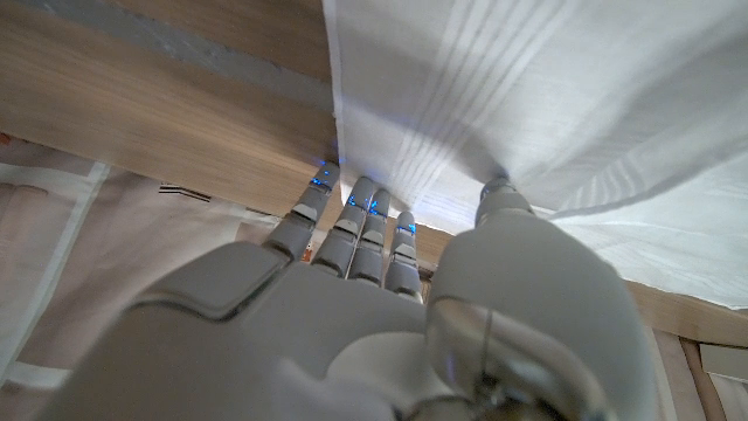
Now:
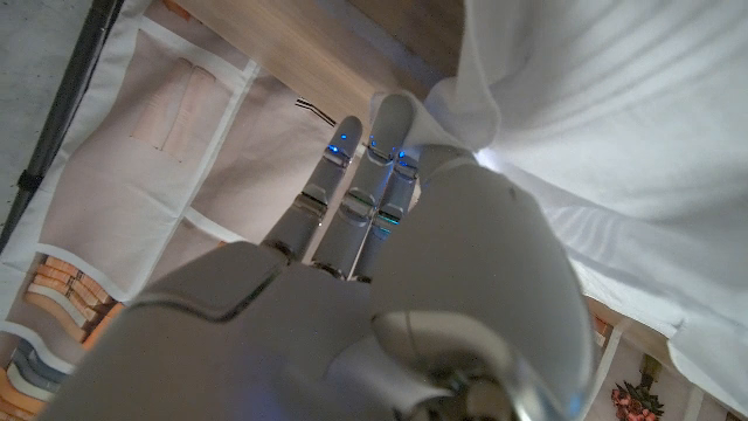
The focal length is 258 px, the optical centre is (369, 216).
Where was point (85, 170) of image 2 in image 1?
out of view
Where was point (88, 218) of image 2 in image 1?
out of view
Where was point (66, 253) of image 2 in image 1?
out of view
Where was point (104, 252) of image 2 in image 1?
out of view
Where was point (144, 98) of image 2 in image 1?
out of view
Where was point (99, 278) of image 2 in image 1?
out of view
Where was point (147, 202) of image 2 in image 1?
out of view
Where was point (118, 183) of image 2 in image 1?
out of view
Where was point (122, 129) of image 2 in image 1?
out of view
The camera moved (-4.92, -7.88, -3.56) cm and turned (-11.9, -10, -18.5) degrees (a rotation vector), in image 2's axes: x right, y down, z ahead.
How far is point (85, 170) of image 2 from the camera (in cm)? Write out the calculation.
In image 1: out of view, so can't triangulate
Depth by eye: about 38.4 cm
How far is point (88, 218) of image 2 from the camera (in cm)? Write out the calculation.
In image 1: out of view, so can't triangulate
Depth by eye: about 38.2 cm
